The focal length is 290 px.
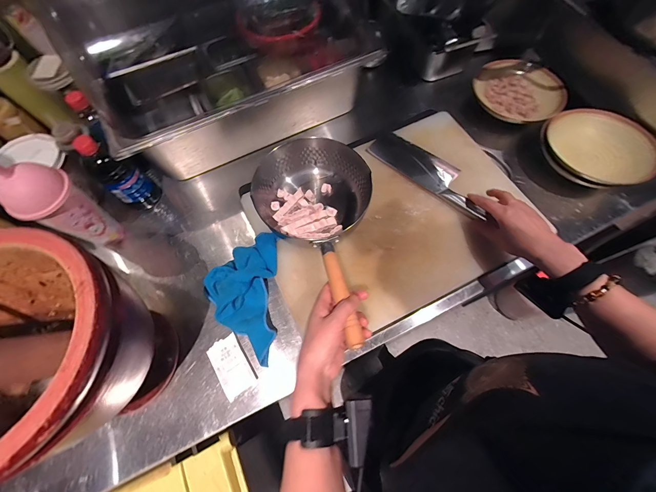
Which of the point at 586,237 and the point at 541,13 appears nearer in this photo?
the point at 586,237

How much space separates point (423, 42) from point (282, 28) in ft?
1.067

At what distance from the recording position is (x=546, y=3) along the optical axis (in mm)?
614

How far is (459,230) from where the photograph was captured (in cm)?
53.5

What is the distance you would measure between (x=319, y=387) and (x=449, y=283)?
29.5 centimetres

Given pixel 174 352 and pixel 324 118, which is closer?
pixel 174 352

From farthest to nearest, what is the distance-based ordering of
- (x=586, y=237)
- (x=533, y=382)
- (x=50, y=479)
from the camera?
1. (x=586, y=237)
2. (x=50, y=479)
3. (x=533, y=382)

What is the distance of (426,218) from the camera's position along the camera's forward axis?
0.544 meters

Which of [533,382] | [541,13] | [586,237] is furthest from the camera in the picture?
[541,13]

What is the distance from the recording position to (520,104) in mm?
650

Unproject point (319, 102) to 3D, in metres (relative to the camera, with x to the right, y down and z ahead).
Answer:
(-0.018, -0.296, 0.596)

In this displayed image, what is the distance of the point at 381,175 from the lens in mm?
578

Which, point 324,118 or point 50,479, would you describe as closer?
point 50,479

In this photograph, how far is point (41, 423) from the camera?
23.2 centimetres

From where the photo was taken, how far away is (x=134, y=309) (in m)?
0.386

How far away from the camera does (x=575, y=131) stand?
0.641m

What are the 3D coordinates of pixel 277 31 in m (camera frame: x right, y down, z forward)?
(-0.101, -0.427, 0.575)

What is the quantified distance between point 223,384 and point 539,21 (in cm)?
98.6

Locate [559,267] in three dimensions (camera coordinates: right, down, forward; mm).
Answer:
(324, 30, 405)

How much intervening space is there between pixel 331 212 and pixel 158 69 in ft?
1.413

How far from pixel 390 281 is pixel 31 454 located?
0.449 meters

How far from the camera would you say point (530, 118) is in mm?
636

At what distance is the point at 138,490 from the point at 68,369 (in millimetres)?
661
